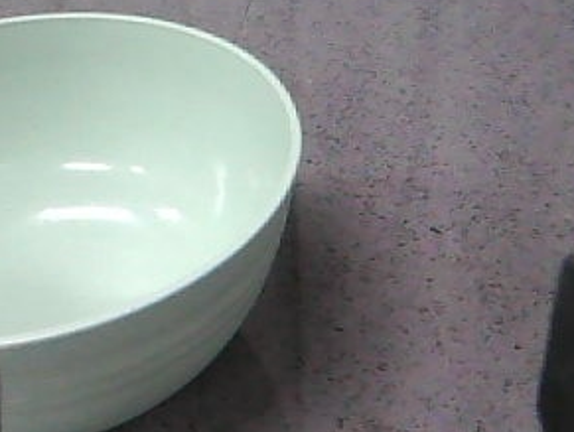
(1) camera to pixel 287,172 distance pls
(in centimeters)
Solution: About 32.0 cm
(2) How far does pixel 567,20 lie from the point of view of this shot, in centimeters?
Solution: About 61.5 cm
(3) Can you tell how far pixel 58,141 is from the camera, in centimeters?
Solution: About 43.2 cm
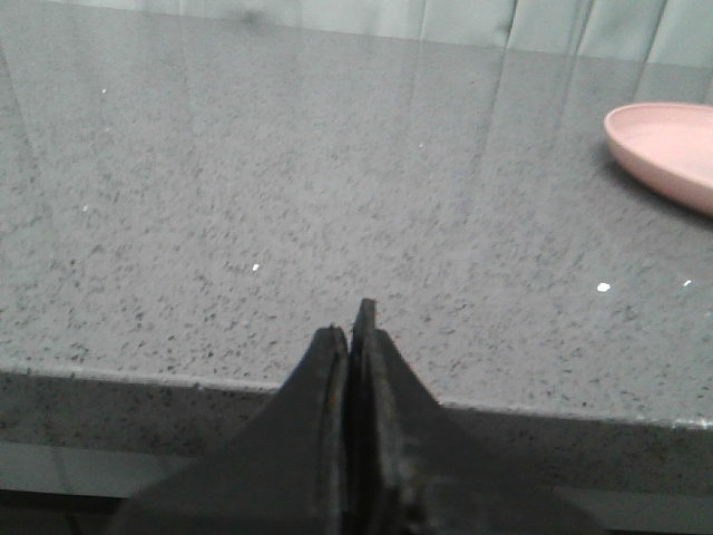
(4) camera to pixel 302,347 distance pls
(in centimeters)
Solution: About 20.2 cm
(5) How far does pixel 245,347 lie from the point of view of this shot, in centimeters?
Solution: About 19.9 cm
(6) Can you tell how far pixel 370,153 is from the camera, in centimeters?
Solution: About 37.4 cm
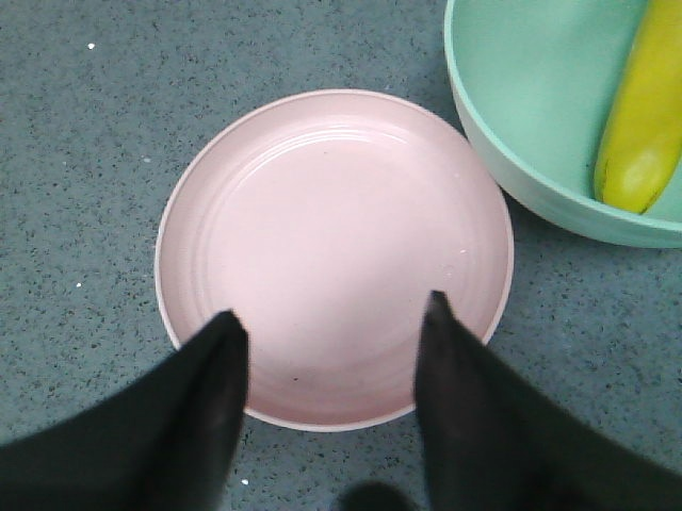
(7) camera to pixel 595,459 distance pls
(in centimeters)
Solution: About 6.9 cm
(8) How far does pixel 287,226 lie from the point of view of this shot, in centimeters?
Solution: About 31.9 cm
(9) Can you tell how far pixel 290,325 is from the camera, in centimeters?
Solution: About 29.5 cm
